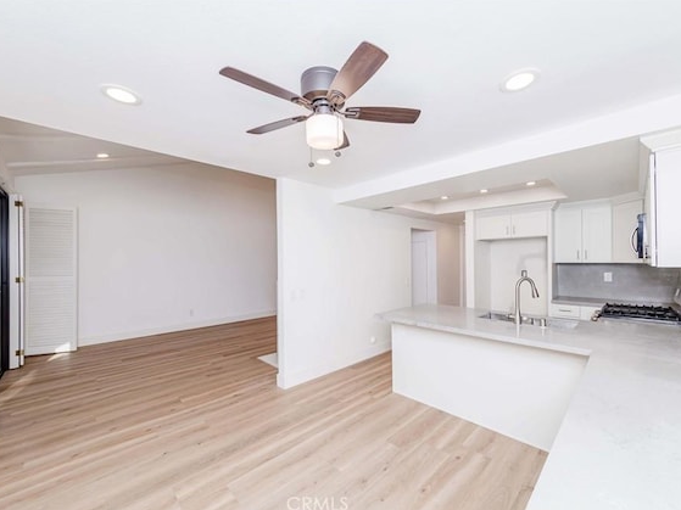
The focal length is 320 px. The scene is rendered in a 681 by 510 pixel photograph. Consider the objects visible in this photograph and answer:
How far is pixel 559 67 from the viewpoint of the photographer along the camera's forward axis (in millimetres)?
1483

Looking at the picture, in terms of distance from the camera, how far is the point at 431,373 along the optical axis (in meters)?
3.02

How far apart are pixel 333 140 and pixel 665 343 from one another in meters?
2.38

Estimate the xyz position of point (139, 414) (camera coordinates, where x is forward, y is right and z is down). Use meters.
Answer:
(3.03, -1.83, 1.47)

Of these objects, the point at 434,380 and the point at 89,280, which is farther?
the point at 89,280

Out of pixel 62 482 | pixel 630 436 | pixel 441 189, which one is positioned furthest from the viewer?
pixel 441 189

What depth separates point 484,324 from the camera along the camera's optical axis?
2.57 metres

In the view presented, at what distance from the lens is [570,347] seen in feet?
6.34

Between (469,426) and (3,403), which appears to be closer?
(469,426)

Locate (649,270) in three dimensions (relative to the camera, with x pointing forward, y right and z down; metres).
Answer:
(3.69, 3.76, 0.19)

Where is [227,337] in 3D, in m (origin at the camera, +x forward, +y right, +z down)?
(5.80, -2.00, 1.48)

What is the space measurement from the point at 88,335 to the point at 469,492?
602 centimetres

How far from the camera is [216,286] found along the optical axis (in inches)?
271

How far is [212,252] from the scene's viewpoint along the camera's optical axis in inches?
270

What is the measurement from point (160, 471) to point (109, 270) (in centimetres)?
456

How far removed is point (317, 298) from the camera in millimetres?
3911

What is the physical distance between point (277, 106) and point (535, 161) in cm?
189

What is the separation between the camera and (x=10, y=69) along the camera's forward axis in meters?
1.58

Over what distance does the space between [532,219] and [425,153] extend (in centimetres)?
231

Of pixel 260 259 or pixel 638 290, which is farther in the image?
pixel 260 259

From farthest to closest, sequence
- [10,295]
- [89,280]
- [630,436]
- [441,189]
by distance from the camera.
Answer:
[89,280], [10,295], [441,189], [630,436]

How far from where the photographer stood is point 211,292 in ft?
22.4

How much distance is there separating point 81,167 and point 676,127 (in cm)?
667
